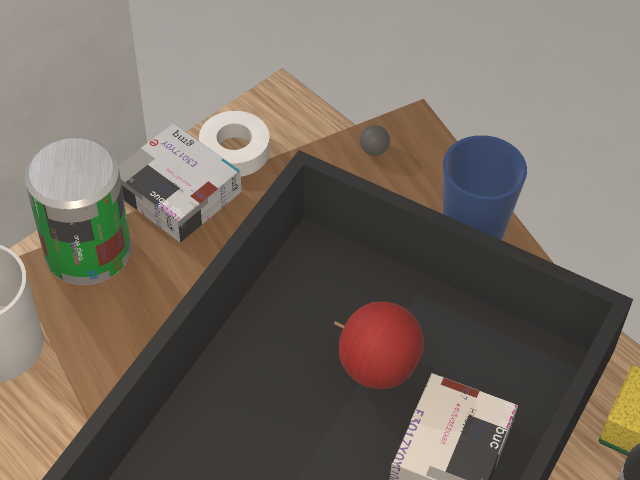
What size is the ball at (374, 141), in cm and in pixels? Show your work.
Physical size ~ 2.7 cm
Opposite edges: (374, 125), (374, 155)
Apparent size = 155 - 125 = 30 px
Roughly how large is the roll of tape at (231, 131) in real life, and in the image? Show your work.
Physical size ~ 6.6 cm
Opposite edges: (213, 116), (266, 160)
Apparent size = sqrt((266 - 213)**2 + (160 - 116)**2) = 69 px
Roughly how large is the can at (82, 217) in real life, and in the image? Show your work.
Physical size ~ 12.5 cm
Opposite edges: (62, 139), (99, 281)
Apparent size = sqrt((99 - 62)**2 + (281 - 139)**2) = 147 px
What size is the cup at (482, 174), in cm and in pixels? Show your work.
Physical size ~ 7.5 cm
Opposite edges: (464, 222), (496, 137)
Apparent size = sqrt((496 - 464)**2 + (222 - 137)**2) = 91 px
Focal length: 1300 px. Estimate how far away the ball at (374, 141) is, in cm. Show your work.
Distance = focal length * physical size / apparent size = 1300 * 2.7 / 30 = 117.0 cm
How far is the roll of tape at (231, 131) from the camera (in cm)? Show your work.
Distance = focal length * physical size / apparent size = 1300 * 6.6 / 69 = 124.3 cm
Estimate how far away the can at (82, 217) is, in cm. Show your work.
Distance = focal length * physical size / apparent size = 1300 * 12.5 / 147 = 110.5 cm
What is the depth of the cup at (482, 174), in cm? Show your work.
Distance = focal length * physical size / apparent size = 1300 * 7.5 / 91 = 107.1 cm
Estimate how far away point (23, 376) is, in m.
1.043
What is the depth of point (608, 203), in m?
2.187
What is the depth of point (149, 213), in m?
1.131
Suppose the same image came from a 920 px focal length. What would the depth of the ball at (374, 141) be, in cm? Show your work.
Distance = focal length * physical size / apparent size = 920 * 2.7 / 30 = 82.8 cm
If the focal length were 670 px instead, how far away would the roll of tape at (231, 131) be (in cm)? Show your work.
Distance = focal length * physical size / apparent size = 670 * 6.6 / 69 = 64.1 cm
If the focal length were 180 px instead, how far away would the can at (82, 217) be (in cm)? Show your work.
Distance = focal length * physical size / apparent size = 180 * 12.5 / 147 = 15.3 cm
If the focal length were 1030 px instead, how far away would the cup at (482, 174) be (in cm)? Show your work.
Distance = focal length * physical size / apparent size = 1030 * 7.5 / 91 = 84.9 cm
